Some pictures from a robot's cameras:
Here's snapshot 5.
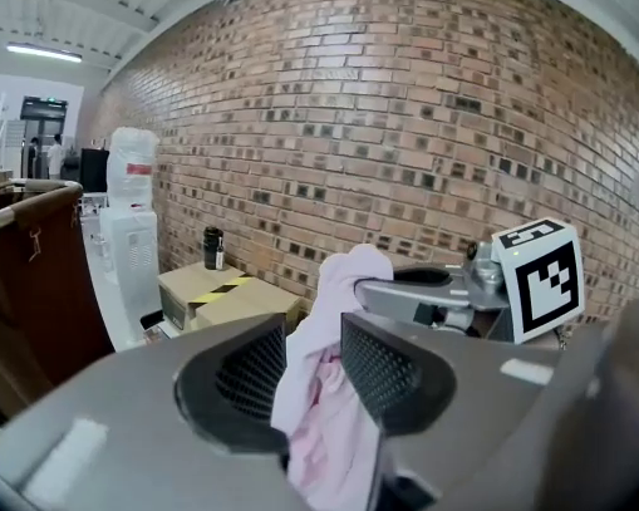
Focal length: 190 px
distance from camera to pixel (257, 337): 7.4 centimeters.
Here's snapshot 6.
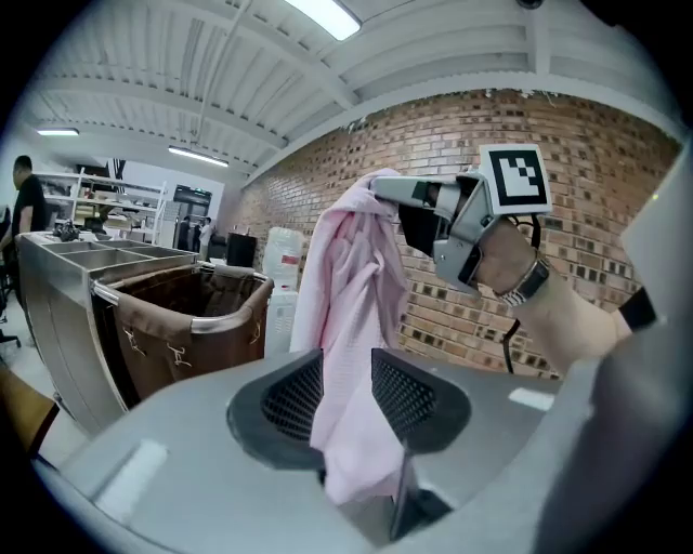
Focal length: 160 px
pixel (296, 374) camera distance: 6.7 centimeters.
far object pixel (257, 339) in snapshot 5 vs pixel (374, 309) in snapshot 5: Pixel (374, 309) in snapshot 5.
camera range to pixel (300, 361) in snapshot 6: 7.5 centimeters.
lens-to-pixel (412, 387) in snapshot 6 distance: 6.2 centimeters.
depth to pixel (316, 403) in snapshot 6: 8.4 centimeters.
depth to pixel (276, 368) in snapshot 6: 6.4 centimeters.
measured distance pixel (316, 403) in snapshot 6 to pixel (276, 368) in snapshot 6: 4.4 centimeters.
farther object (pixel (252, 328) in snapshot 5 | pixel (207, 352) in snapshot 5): Pixel (252, 328) in snapshot 5.
